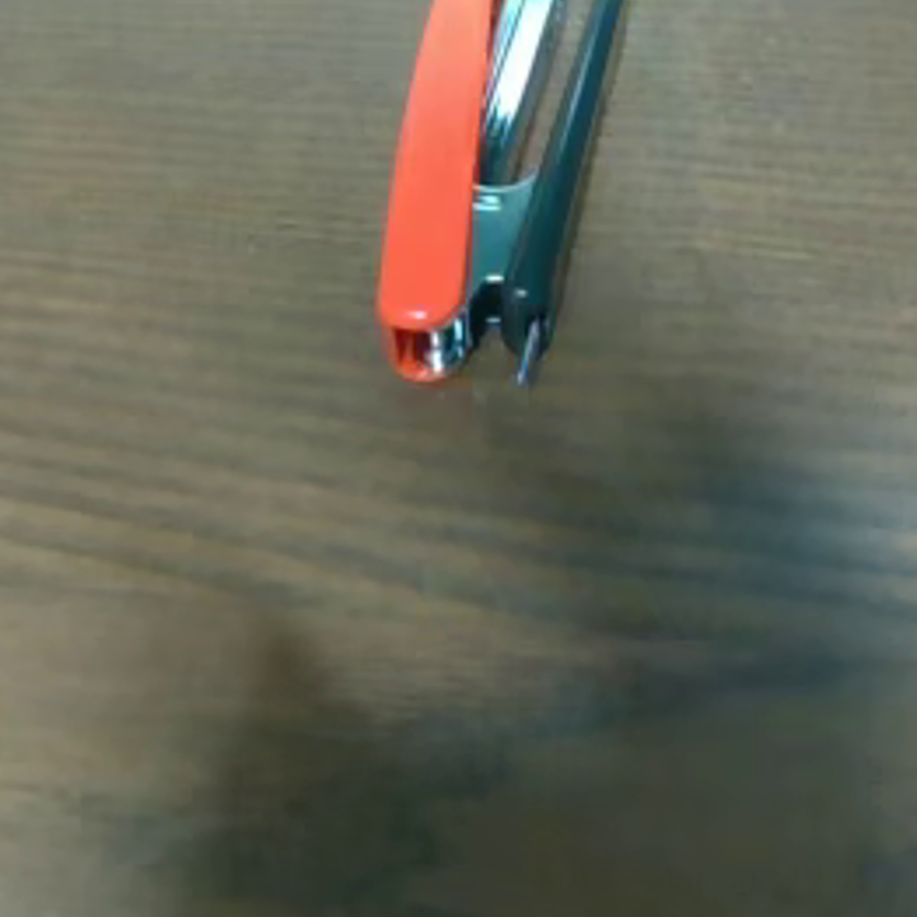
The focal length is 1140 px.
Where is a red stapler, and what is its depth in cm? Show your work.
Pixel: (481, 222)
Edge pixels: (401, 144), (582, 184)
Apparent size = √((582 - 401)² + (184 - 144)²) = 185 px
True size ≈ 3.6 cm
Distance = focal length · true size / apparent size = 1140 · 3.6 / 185 = 22.2 cm
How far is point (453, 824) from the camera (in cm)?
17.4
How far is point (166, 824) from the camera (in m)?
0.18
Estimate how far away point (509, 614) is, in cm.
18.9
